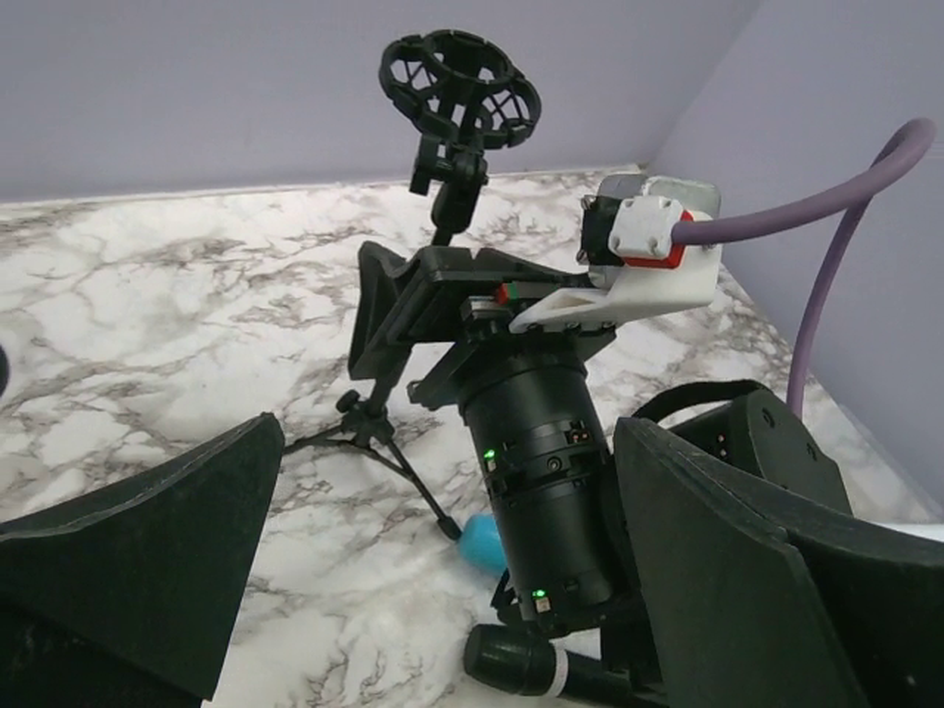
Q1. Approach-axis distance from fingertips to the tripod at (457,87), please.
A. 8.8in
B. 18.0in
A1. A.

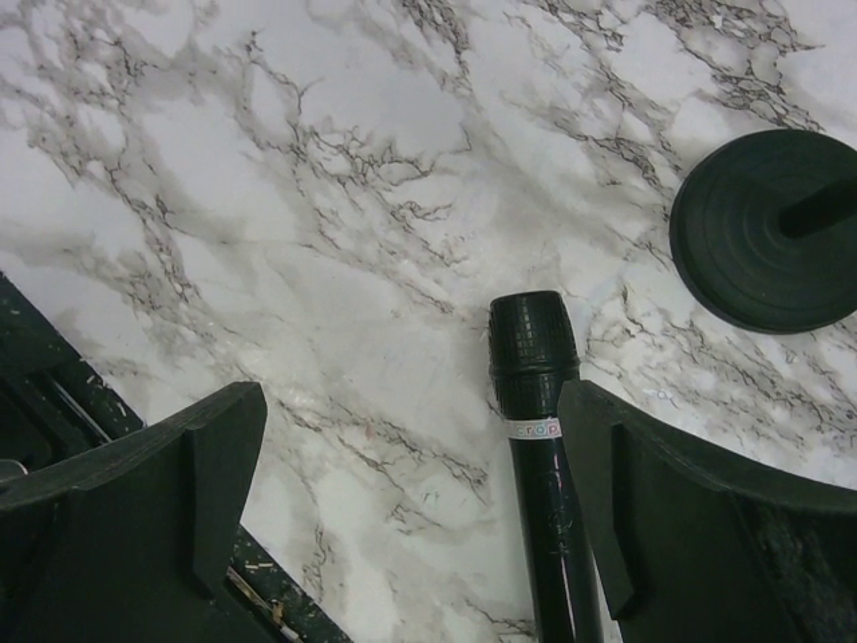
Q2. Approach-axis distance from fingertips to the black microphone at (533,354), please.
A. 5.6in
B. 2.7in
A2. B.

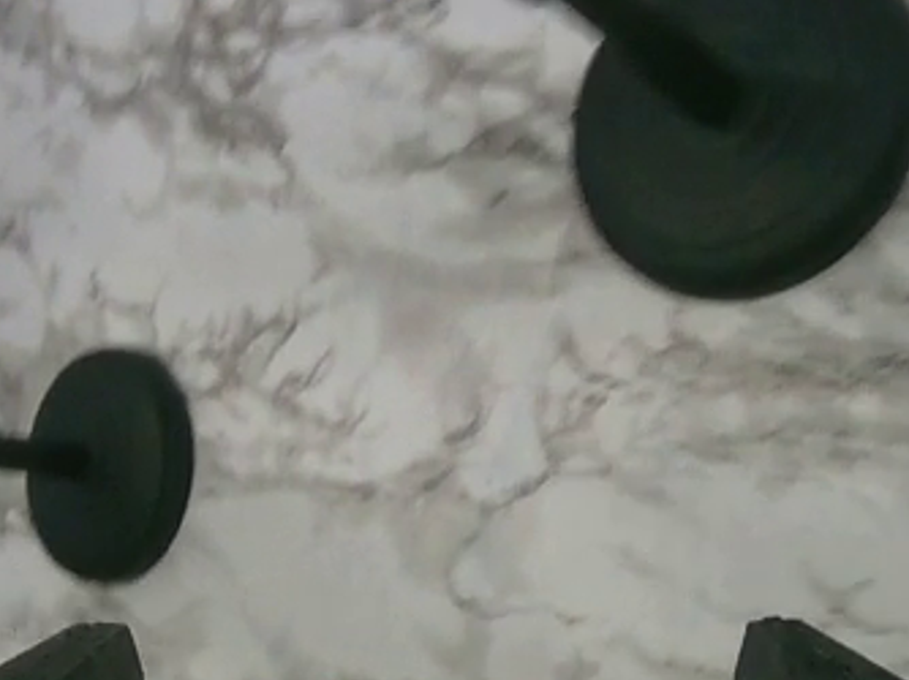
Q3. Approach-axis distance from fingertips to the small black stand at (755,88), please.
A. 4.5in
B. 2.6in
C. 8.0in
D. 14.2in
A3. C.

